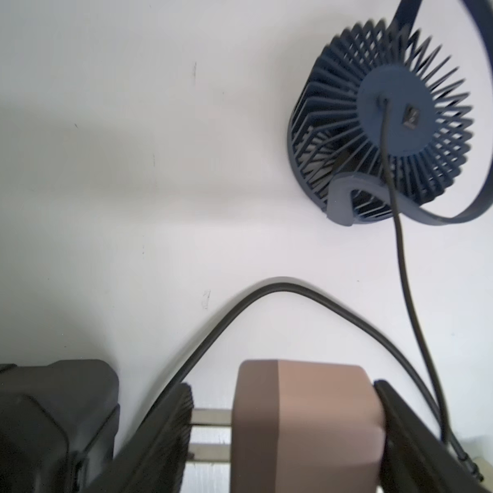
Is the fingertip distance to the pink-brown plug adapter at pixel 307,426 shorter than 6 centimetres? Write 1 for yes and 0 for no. 1
